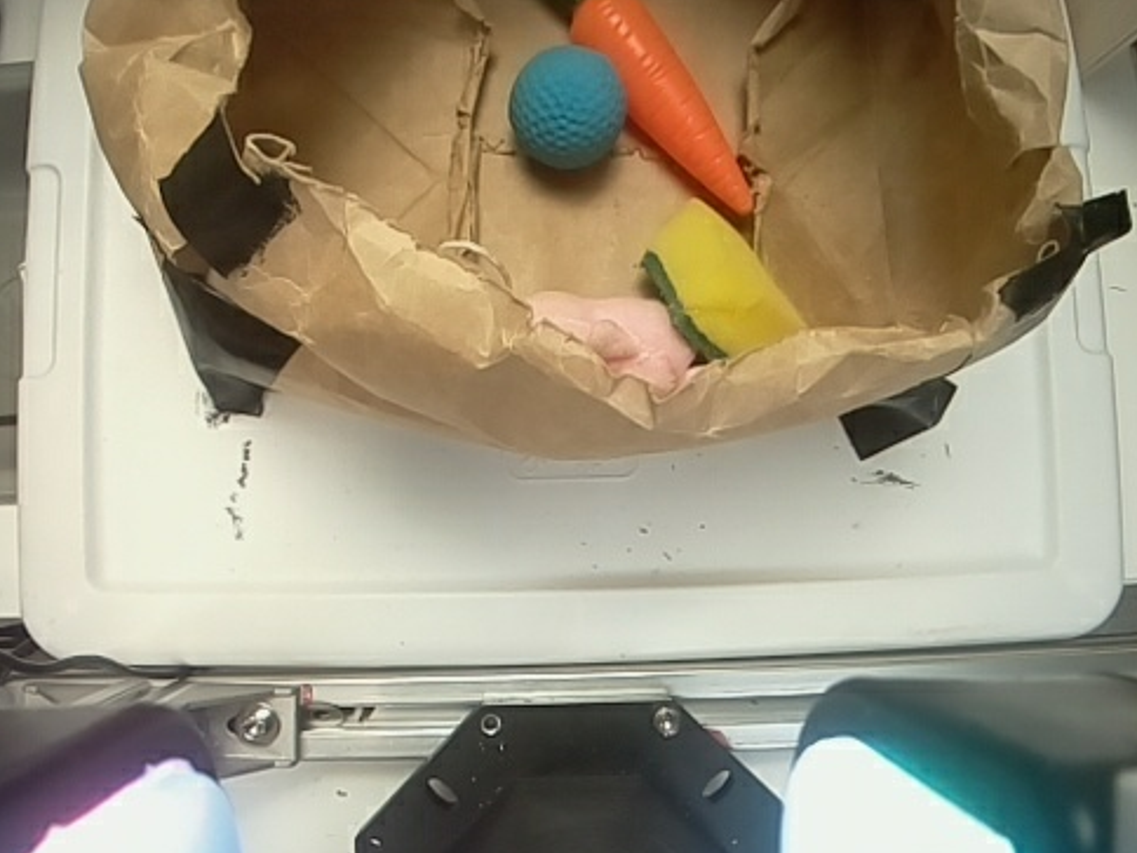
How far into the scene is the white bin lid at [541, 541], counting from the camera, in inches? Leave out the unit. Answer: 11.0
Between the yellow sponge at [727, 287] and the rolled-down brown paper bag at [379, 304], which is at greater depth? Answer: yellow sponge
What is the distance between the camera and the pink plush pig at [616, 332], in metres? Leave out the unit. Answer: 0.247
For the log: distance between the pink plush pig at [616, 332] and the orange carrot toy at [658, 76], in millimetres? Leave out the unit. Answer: 102
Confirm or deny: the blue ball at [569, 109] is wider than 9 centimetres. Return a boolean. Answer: False
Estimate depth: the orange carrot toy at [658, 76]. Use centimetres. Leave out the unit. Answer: 27.1
